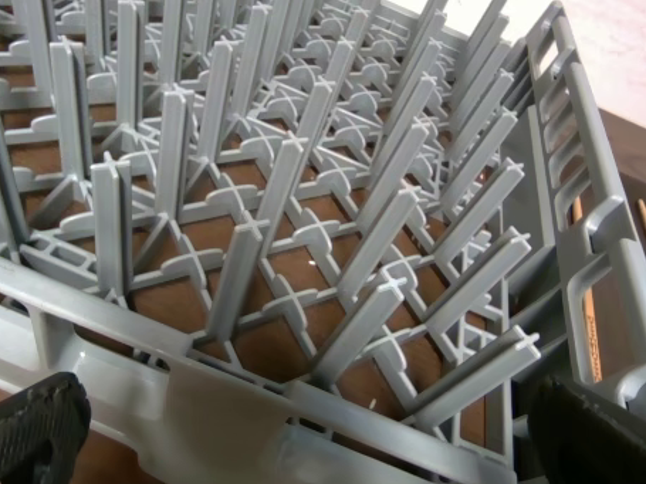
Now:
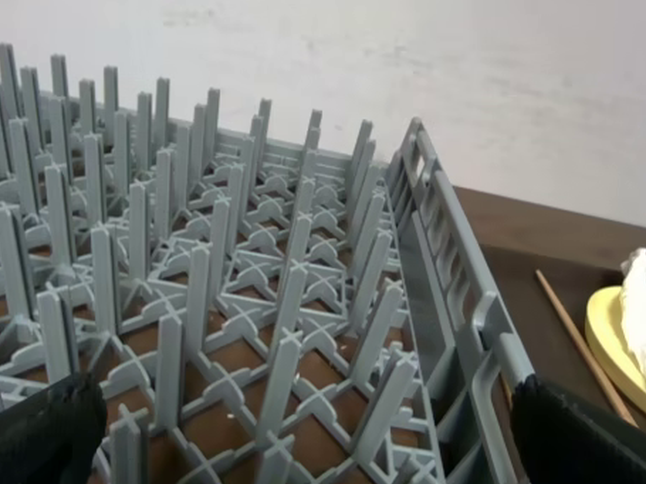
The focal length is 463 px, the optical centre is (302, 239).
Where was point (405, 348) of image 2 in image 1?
[489, 241]
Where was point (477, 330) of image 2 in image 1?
[588, 233]
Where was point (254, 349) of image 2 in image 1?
[342, 207]
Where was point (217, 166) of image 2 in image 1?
[324, 18]
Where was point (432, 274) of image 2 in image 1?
[541, 172]
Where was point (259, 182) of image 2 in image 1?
[365, 44]
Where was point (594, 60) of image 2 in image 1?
out of view
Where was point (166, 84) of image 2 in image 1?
out of view
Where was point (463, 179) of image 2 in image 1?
hidden
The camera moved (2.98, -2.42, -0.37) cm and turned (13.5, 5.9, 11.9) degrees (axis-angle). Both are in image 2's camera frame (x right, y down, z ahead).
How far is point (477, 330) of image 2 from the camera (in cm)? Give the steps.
Same point in image 1: (588, 233)
Lens distortion: small
Corrected for the turn = (588, 233) rotated by (-13.5, -5.9, -11.9) degrees = (533, 288)
Shift in x = 533 - 477 = 56 px
Pixels from centre = 533 - 302 = 231 px
Depth = (focal length · move right - pixels from centre · move ahead) / shift = (463 · 2.98 - 231 · (-0.37)) / 56 = (1379.74 - (-85.47)) / 56 = 1465.21 / 56 = 26.2 cm
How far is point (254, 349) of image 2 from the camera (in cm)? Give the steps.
Same point in image 1: (342, 207)
Lens distortion: small
Corrected for the turn = (342, 207) rotated by (-13.5, -5.9, -11.9) degrees = (298, 313)
Shift in x = 298 - 254 = 44 px
Pixels from centre = 298 - 302 = -4 px
Depth = (focal length · move right - pixels from centre · move ahead) / shift = (463 · 2.98 - (-4) · (-0.37)) / 44 = (1379.74 - 1.48) / 44 = 1378.26 / 44 = 31.3 cm
